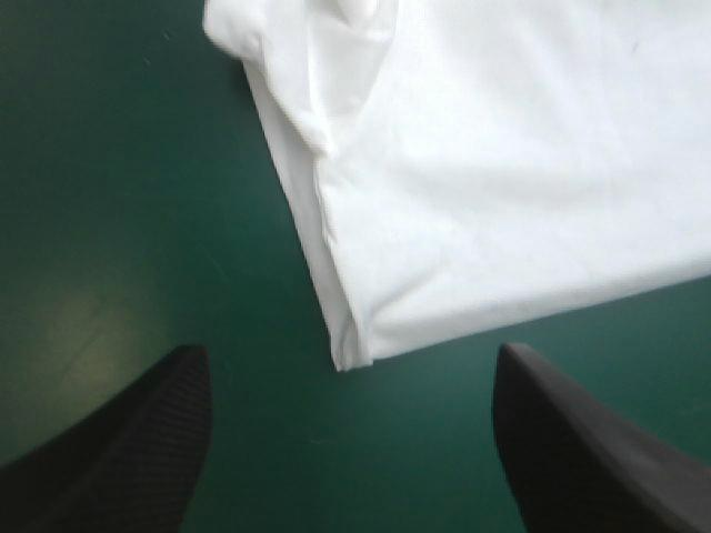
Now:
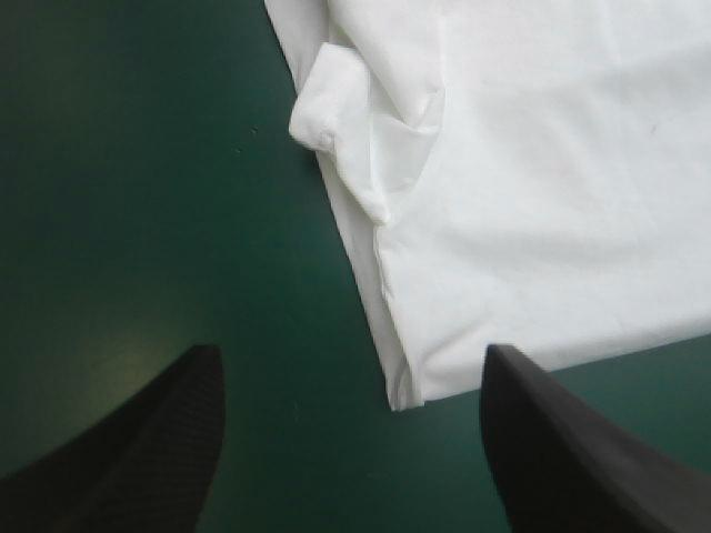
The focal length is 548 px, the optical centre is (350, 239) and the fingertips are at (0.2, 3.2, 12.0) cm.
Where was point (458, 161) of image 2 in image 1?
[413, 79]
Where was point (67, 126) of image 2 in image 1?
out of view
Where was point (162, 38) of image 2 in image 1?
out of view
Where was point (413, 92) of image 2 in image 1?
out of view
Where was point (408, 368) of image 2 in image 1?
[354, 325]
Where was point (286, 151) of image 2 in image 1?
[207, 61]
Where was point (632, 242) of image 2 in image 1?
[605, 181]
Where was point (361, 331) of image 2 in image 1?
[301, 280]
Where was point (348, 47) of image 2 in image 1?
out of view
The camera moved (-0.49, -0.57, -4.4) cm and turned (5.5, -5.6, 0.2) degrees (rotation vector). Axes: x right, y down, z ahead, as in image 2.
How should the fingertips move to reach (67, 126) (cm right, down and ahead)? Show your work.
In image 1: out of view, so can't triangulate
Depth by eye ~ 29.8 cm
Right of the camera ~ -15.2 cm
Down from the camera ~ -6.1 cm
Offset = (right, down, depth) - fingertips = (-15.2, -6.1, 29.8) - (0.2, 3.2, 12.0) = (-15.4, -9.3, 17.8) cm
Is that point where the fingertips would close? no
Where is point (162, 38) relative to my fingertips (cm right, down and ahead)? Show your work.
In image 1: out of view, so can't triangulate
Depth by eye ~ 30.1 cm
Right of the camera ~ -10.2 cm
Down from the camera ~ -10.9 cm
Offset = (right, down, depth) - fingertips = (-10.2, -10.9, 30.1) - (0.2, 3.2, 12.0) = (-10.4, -14.1, 18.1) cm
Is that point where the fingertips would close? no
